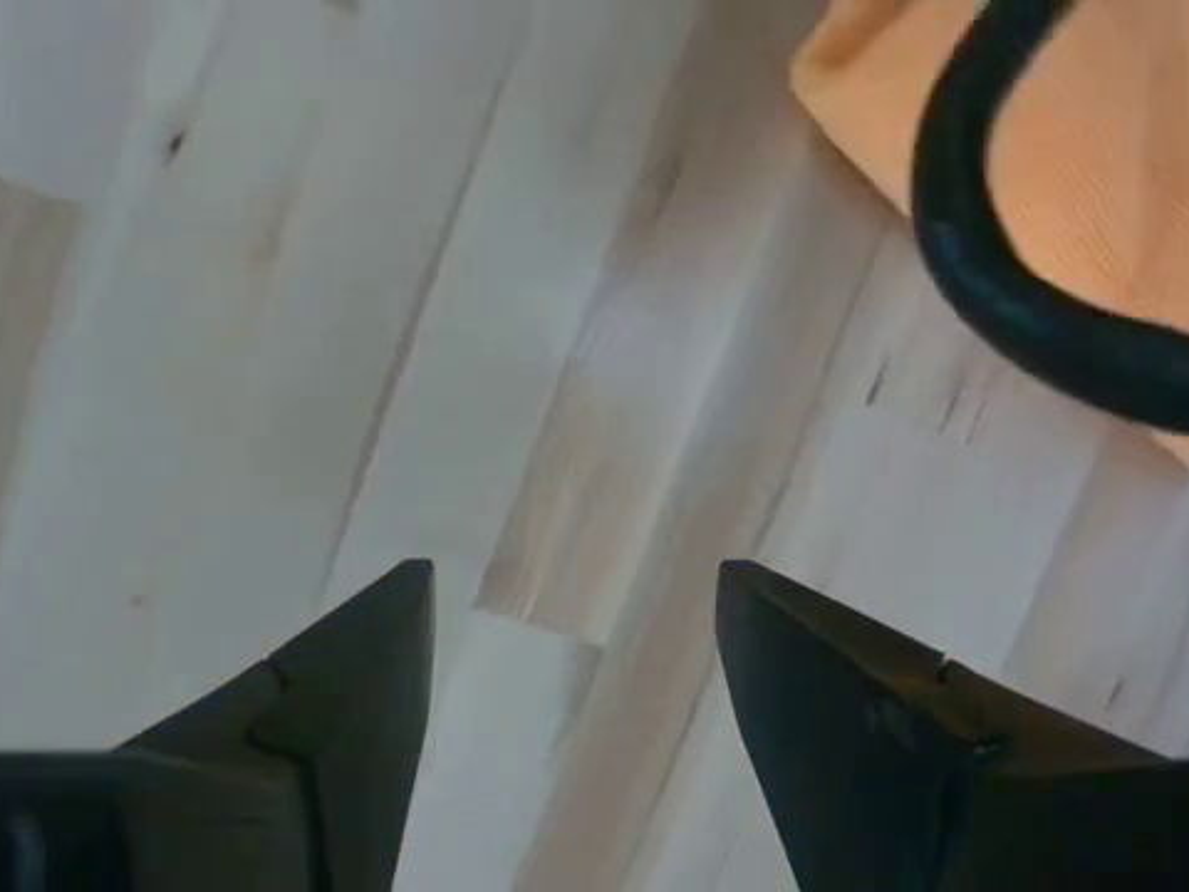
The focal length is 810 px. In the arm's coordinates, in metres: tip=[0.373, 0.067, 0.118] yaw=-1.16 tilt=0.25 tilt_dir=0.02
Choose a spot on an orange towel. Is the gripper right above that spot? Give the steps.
Orange towel: at (1138, 157)
Spot straight below the gripper: (494, 457)
Error right in the picture: about 0.179 m
Error up in the picture: about 0.086 m
Picture right, in the arm's axes = (cos(yaw), sin(yaw)) = (cos(-1.16), sin(-1.16)) = (0.399, -0.917)
Picture up, in the arm's axes = (-sin(yaw), cos(yaw)) = (0.917, 0.399)
Move = error right * picture right + error up * picture up = 0.179 * (0.399, -0.917) + 0.086 * (0.917, 0.399) = (0.150, -0.130) m
Target = tip + move = (0.373, 0.067) + (0.150, -0.130) = (0.523, -0.063) m
Distance to move = sqrt(0.150^2 + (-0.130)^2) = 0.198 m
Lined up (within 0.02 m)? 0.198 >= 0.02, so no
